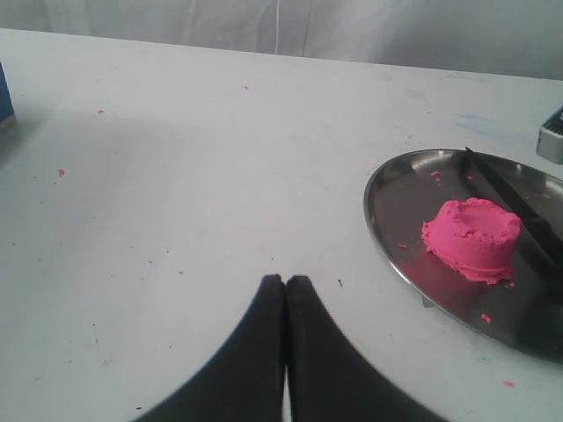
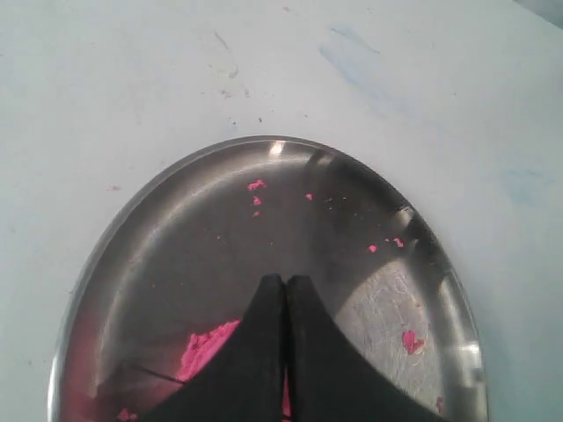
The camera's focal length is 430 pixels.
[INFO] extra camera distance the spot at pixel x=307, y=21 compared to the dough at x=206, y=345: 5.2 inches
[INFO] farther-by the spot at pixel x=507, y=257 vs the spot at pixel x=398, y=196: 3.0 inches
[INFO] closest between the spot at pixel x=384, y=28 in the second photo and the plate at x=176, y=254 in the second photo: The plate at x=176, y=254 in the second photo
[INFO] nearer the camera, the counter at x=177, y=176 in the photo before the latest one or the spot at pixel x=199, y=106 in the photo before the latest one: The counter at x=177, y=176 in the photo before the latest one
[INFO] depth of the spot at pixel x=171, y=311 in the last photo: 8.1 inches
